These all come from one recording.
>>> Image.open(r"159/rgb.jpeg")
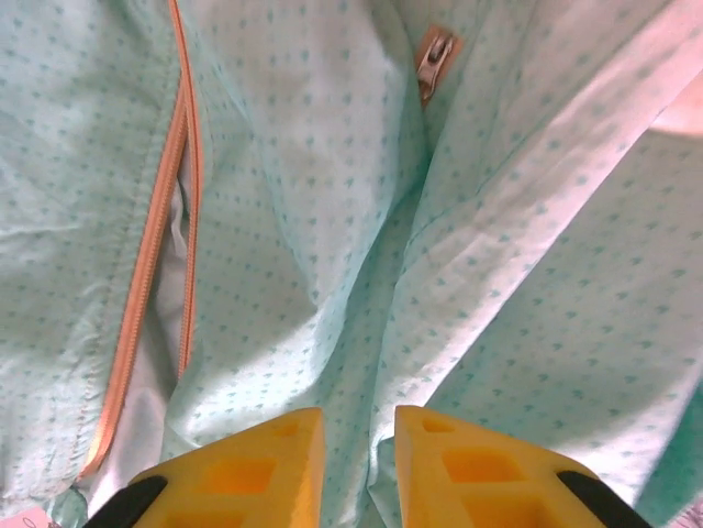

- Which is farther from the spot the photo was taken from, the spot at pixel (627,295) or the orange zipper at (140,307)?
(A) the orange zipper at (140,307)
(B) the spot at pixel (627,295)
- (A)
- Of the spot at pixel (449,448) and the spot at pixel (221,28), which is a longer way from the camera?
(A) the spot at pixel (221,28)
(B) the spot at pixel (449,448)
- (A)
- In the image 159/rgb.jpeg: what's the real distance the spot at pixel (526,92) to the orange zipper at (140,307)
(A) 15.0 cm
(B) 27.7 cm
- (A)
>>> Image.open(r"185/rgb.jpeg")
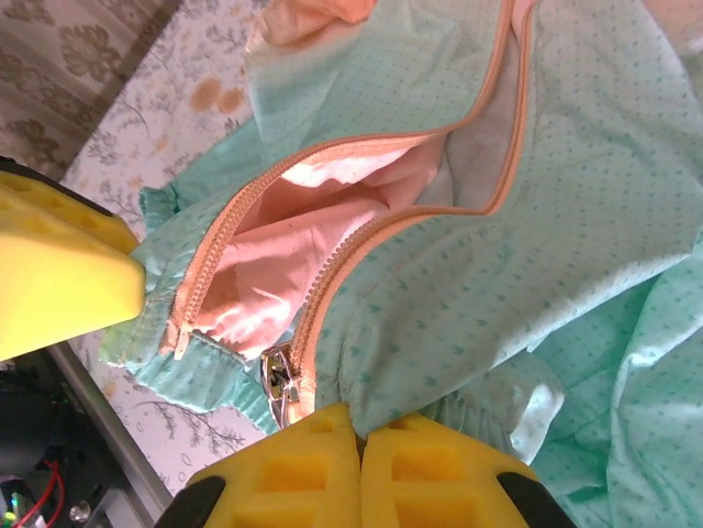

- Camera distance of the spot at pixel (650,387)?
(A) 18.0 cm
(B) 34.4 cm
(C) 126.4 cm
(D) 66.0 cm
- (A)
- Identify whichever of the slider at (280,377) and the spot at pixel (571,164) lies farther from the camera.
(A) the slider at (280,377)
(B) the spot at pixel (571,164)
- (B)
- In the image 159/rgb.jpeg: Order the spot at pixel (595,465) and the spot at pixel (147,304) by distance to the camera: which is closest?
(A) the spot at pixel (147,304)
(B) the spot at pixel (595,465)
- (B)
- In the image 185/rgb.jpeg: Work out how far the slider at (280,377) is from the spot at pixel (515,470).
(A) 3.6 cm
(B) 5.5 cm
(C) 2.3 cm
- (B)
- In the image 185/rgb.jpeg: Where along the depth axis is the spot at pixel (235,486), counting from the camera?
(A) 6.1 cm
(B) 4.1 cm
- (A)
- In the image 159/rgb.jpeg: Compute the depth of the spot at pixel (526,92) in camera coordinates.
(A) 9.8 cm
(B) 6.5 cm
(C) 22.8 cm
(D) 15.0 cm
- (A)
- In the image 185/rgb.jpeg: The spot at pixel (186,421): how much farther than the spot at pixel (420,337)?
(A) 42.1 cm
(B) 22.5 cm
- (B)
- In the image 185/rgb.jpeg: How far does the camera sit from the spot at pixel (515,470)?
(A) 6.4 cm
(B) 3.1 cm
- (A)
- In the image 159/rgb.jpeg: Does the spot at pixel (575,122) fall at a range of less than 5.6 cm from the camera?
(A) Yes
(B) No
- (B)
